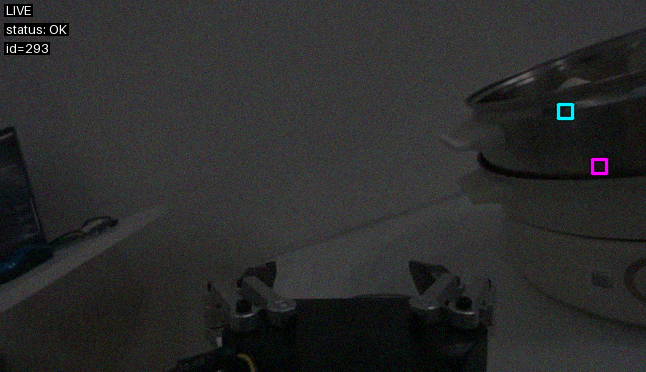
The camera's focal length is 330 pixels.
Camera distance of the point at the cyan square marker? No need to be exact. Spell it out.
Two hundred forty-five millimetres.
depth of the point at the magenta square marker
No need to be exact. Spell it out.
Two hundred forty-four millimetres.
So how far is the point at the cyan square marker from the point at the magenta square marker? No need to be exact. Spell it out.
Forty-seven millimetres.
